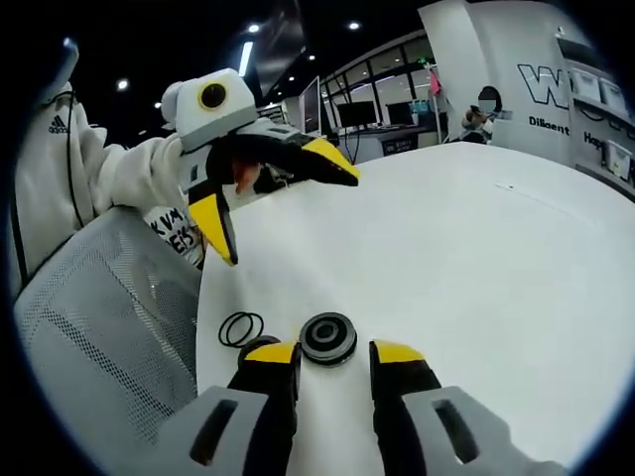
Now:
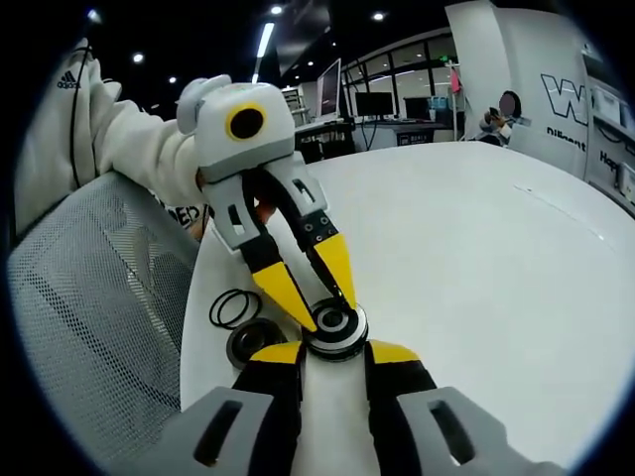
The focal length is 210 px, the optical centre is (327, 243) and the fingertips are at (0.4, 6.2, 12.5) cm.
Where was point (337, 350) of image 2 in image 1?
[330, 357]
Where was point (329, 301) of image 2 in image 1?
[322, 316]
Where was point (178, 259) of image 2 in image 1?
[181, 285]
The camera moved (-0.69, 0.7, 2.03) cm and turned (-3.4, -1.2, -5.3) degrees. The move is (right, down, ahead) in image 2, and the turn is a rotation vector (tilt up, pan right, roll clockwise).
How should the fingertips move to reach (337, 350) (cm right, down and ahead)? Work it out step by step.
Same point in image 1: (330, 357)
Lens distortion: too large to triangulate
Depth by eye ≈ 10.9 cm
Right of the camera ≈ 0.6 cm
Down from the camera ≈ 6.1 cm
From the fingertips = (right, down, depth) − fingertips = (0.6, 6.1, 10.9) − (0.4, 6.2, 12.5) = (0.2, -0.1, -1.6) cm
Between the fingers? yes
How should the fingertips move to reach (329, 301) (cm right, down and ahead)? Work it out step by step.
Same point in image 1: (322, 316)
Lens distortion: small
Without the rotation = (322, 316) rotated by (3.4, 1.2, 5.3) degrees = (320, 302)
Parallax in x = 320 − 329 = -9 px, too small to triangulate
Depth by eye ≈ 13.5 cm
Right of the camera ≈ 0.2 cm
Down from the camera ≈ 3.9 cm
From the fingertips = (right, down, depth) − fingertips = (0.2, 3.9, 13.5) − (0.4, 6.2, 12.5) = (-0.2, -2.3, 1.0) cm
Between the fingers? no
